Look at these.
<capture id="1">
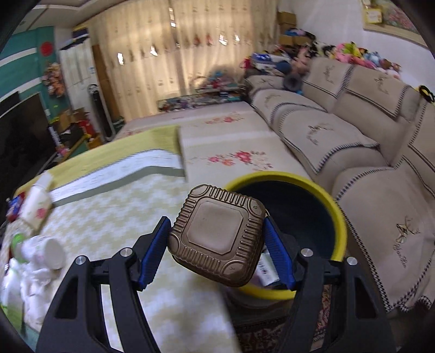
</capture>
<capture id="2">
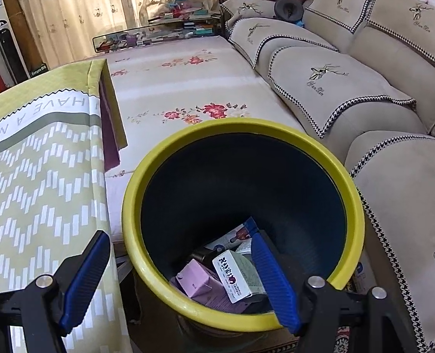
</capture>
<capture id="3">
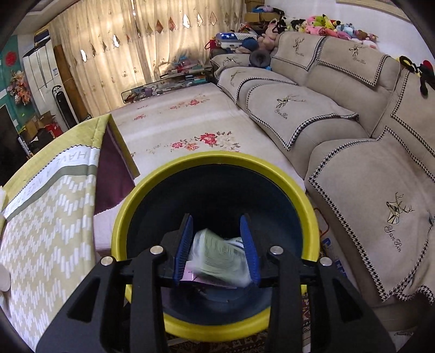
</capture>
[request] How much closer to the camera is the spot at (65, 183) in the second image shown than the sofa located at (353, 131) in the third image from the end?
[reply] 66.3cm.
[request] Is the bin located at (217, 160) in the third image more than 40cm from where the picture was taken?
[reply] No.
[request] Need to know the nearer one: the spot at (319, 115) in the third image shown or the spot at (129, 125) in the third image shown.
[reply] The spot at (319, 115) in the third image shown.
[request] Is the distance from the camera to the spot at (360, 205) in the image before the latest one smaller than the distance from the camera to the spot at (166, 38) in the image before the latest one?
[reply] Yes.
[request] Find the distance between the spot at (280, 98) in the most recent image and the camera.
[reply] Roughly 84.0cm.
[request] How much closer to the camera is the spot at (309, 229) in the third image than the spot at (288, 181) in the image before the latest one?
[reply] 15.2cm.
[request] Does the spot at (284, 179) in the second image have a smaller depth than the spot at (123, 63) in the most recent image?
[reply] Yes.
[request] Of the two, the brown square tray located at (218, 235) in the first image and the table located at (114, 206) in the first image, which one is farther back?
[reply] The table.
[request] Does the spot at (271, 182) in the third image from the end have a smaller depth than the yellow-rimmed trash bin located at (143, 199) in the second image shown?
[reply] No.
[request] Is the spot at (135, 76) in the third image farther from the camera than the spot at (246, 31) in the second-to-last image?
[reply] Yes.
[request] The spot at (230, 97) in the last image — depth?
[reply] Roughly 157.5cm.
